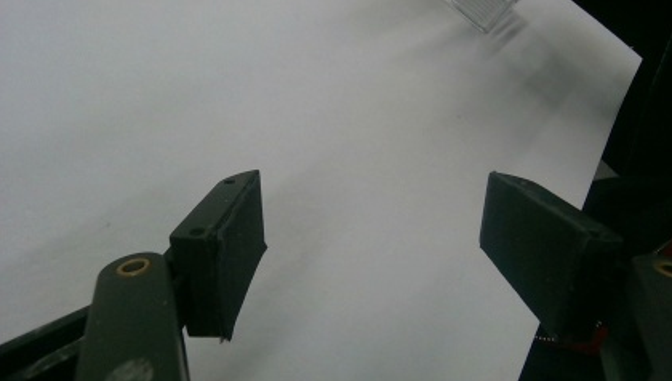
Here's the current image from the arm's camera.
Estimate depth: the point at (538, 111). I need it in cm. Just the number. Answer: 30.5
how far away is the point at (52, 264) from the camera in this shot
I need it in cm. Just the number. Answer: 13.2
Report the depth value at the point at (376, 178). I need it in cm. Just the number. Answer: 20.7
